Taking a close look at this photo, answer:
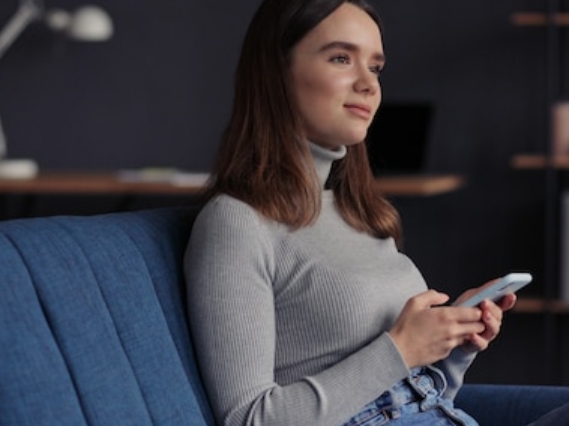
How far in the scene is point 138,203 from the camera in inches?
204

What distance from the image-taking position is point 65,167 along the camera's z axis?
5.26 m

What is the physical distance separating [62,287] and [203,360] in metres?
0.29

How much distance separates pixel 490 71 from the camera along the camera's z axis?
16.2ft

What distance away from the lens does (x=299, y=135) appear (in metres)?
2.11

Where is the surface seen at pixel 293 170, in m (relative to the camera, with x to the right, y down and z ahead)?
(0.01, -0.06, 2.08)

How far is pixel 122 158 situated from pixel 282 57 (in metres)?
3.18

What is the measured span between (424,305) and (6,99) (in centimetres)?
360

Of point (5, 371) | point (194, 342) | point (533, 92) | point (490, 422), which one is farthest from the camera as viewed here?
point (533, 92)

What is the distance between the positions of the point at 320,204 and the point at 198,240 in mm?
234

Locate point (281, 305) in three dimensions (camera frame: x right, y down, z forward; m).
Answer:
(0.00, 0.13, 1.99)

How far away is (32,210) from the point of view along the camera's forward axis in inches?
208

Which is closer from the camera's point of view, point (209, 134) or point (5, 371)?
point (5, 371)

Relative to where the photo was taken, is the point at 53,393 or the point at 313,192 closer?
the point at 53,393

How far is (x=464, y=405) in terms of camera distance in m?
2.36

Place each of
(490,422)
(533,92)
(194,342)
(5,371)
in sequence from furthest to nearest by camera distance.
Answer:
(533,92) → (490,422) → (194,342) → (5,371)

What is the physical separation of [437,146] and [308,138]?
9.41 feet

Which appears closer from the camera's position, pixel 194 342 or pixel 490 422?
pixel 194 342

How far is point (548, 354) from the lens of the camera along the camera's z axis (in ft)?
15.3

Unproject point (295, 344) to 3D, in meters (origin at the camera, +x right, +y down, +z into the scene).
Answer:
(0.01, 0.18, 1.99)

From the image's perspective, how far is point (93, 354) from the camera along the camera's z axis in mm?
1691

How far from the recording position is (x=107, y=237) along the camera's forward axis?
1.89 meters

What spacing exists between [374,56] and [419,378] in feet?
1.64
